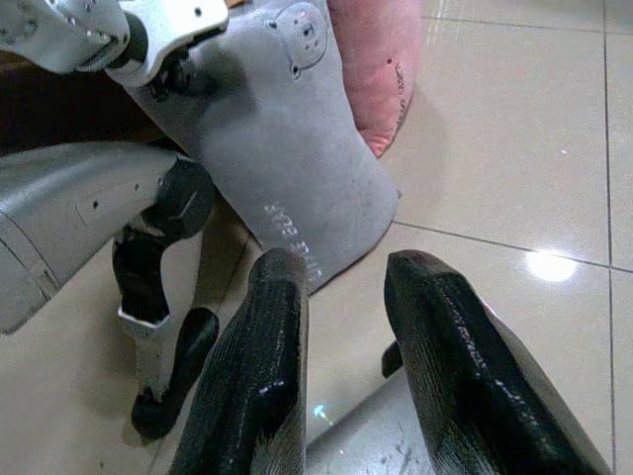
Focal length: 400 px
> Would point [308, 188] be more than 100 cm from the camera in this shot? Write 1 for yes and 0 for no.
0
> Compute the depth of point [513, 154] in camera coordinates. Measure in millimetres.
roughly 702 mm
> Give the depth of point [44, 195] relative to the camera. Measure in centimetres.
roughly 26.3 cm
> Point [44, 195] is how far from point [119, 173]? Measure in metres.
roughly 0.068 m
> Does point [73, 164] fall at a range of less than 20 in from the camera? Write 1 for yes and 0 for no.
1
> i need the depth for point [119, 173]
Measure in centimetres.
roughly 32.4 cm
